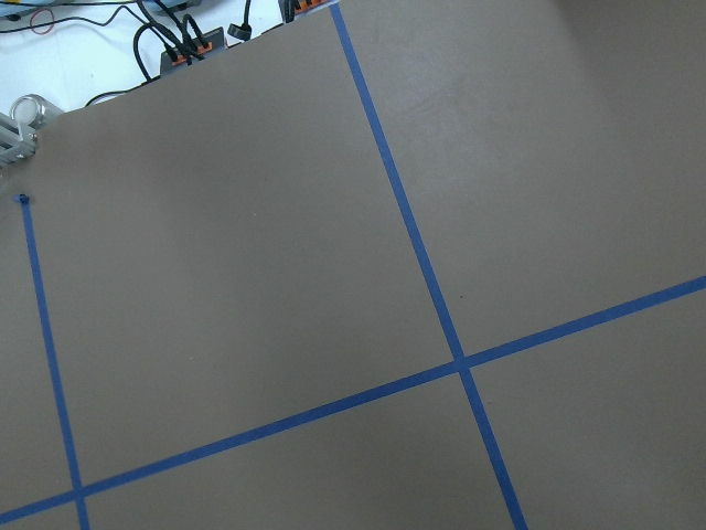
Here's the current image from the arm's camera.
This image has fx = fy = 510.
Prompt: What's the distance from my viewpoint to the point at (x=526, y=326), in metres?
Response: Approx. 0.453 m.

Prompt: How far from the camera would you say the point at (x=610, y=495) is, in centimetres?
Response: Approx. 41.6 cm.

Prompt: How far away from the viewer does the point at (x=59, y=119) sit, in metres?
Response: Approx. 0.587 m.

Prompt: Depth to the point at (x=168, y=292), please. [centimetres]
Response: Approx. 52.3 cm.

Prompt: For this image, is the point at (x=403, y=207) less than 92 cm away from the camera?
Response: Yes.

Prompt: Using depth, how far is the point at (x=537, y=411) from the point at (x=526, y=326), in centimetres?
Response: Approx. 7.3 cm.

